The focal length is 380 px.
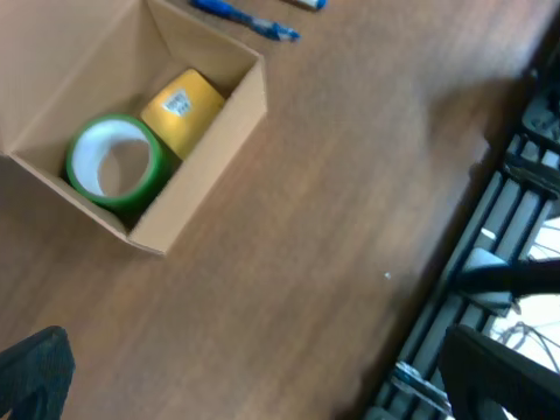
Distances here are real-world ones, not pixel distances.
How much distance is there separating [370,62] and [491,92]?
134mm

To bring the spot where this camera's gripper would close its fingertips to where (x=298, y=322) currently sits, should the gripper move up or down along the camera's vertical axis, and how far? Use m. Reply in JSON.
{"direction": "down", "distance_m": 0.076}

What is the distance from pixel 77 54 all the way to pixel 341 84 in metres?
0.266

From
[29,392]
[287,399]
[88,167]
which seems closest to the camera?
[29,392]

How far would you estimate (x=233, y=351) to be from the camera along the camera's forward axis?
0.365 meters

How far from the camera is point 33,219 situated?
394 mm

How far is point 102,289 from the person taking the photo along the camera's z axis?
1.241ft

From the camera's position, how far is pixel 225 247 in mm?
386

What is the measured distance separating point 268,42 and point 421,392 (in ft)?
1.282

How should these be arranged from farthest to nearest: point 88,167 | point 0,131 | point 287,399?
point 88,167 → point 287,399 → point 0,131

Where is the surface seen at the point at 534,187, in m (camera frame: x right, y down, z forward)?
(0.245, -0.022, 0.375)

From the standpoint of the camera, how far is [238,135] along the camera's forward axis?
0.379 m

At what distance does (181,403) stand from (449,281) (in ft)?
0.914

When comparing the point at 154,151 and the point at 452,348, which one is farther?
the point at 154,151

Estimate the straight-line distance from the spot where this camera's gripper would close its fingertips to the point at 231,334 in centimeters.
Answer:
29.0

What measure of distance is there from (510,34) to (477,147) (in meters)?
0.144

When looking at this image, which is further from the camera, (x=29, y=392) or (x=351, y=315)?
(x=351, y=315)

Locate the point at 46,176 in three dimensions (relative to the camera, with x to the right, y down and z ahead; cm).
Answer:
(-20.2, -2.9, 31.4)

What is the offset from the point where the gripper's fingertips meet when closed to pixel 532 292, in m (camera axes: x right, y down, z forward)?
(0.183, 0.024, 0.178)

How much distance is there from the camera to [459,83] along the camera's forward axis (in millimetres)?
422

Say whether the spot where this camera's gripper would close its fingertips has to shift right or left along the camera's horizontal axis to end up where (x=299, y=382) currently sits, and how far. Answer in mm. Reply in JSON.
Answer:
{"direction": "right", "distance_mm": 24}

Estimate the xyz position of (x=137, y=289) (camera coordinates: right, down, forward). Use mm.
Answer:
(-146, 81, 378)

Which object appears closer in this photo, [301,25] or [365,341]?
[365,341]

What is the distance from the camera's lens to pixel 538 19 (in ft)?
1.439

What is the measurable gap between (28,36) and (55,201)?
0.164 meters

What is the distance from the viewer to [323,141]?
0.409 meters

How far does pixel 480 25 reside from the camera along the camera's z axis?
0.437 metres
